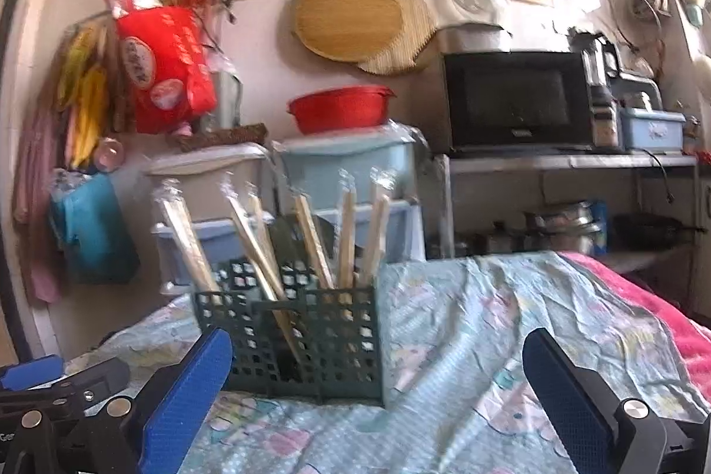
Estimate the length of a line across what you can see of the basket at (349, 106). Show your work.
True span: about 25.2 cm
Opposite edges: (292, 114), (387, 103)
Span in the image = sqrt((387 - 292)^2 + (114 - 103)^2) = 96 px
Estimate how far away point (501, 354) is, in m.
0.332
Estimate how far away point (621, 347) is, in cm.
27.5
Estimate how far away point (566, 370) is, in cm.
8.2
